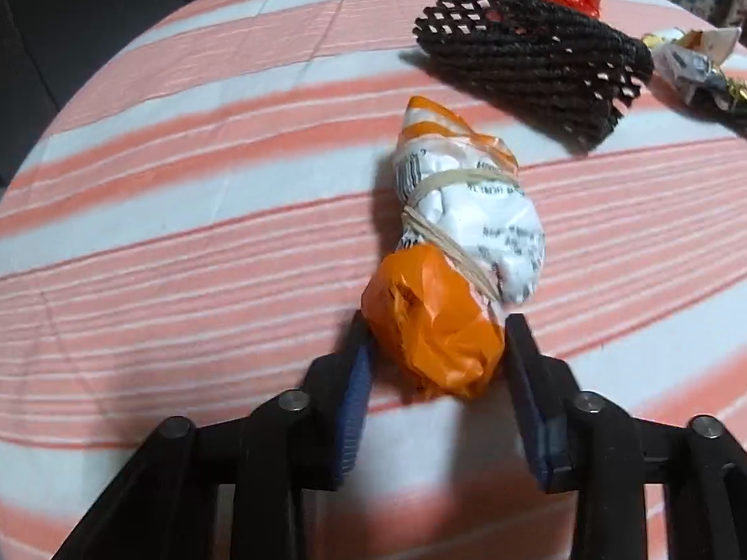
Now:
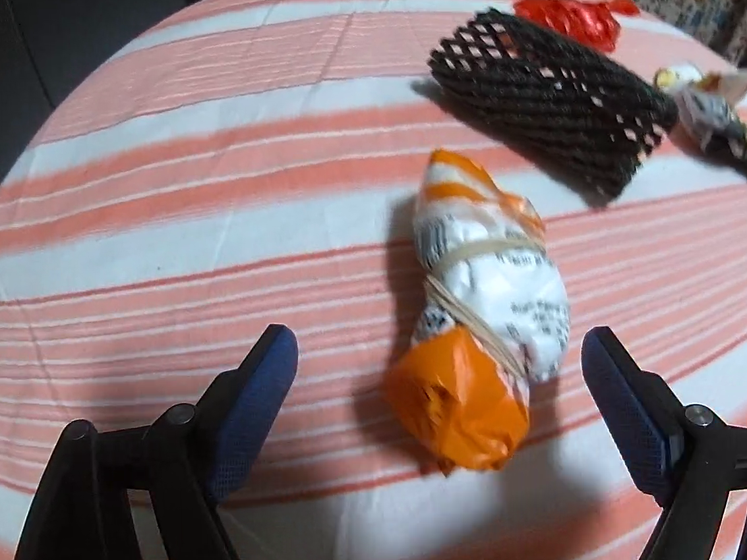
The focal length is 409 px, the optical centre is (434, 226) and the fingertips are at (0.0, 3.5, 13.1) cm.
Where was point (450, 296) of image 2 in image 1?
[423, 221]
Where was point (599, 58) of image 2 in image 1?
[572, 13]
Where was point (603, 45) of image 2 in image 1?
[585, 11]
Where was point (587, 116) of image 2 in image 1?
[562, 66]
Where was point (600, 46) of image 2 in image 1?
[582, 12]
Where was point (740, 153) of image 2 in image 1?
[726, 106]
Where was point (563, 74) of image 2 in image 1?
[538, 29]
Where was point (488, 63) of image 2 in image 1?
[468, 26]
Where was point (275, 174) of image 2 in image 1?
[270, 138]
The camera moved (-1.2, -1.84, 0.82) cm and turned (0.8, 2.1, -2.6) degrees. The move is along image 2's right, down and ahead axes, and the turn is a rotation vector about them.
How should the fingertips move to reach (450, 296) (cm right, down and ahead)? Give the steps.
In image 1: (423, 221)
Lens distortion: small
With the camera's turn undone = (423, 221) rotated by (-0.8, -2.1, 2.6) degrees = (408, 226)
Parallax in y = 226 − 296 = -70 px
Pixels from centre = 226 − 226 = 0 px
Depth = (focal length × move down − pixels from centre × move ahead) ÷ parallax = (409 × (-1.84) − 0 × 0.82) ÷ (-70) = (-752.56 − 0) ÷ (-70) = -752.56 ÷ (-70) = 10.8 cm
Right of the camera = (x − centre x) × depth ÷ focal length = (450 − 434) × 10.8 ÷ 409 = 0.4 cm
Down from the camera = (y − centre y) × depth ÷ focal length = (296 − 226) × 10.8 ÷ 409 = 1.8 cm
Offset = (right, down, depth) − fingertips = (0.4, 1.8, 10.8) − (0.0, 3.5, 13.1) = (0.4, -1.7, -2.3) cm
Between the fingers? no
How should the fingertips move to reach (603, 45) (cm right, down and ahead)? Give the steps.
In image 1: (585, 11)
Lens distortion: too large to triangulate
Depth by eye ≈ 23.7 cm
Right of the camera ≈ 11.2 cm
Down from the camera ≈ -12.1 cm
Offset = (right, down, depth) − fingertips = (11.2, -12.1, 23.7) − (0.0, 3.5, 13.1) = (11.2, -15.6, 10.6) cm
Between the fingers? no
